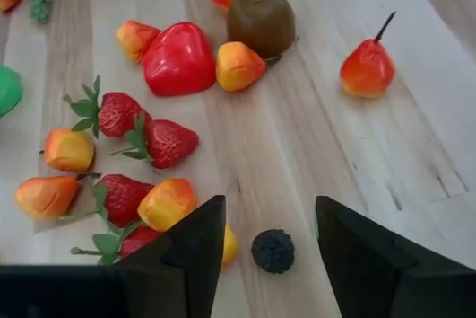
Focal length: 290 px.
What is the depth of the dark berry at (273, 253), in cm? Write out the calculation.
Real size ~ 2.1 cm
Opposite edges: (266, 231), (281, 273)
Apparent size = sqrt((281 - 266)**2 + (273 - 231)**2) = 45 px
Distance from the camera = focal length * real size / apparent size = 290 * 2.1 / 45 = 13.5 cm
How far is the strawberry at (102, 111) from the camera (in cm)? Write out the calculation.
Real size ~ 4.3 cm
Opposite edges: (72, 129), (128, 96)
Apparent size = sqrt((128 - 72)**2 + (129 - 96)**2) = 65 px
Distance from the camera = focal length * real size / apparent size = 290 * 4.3 / 65 = 19.2 cm
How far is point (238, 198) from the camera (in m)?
0.18
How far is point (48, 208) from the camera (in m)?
0.18
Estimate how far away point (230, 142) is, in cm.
19.4
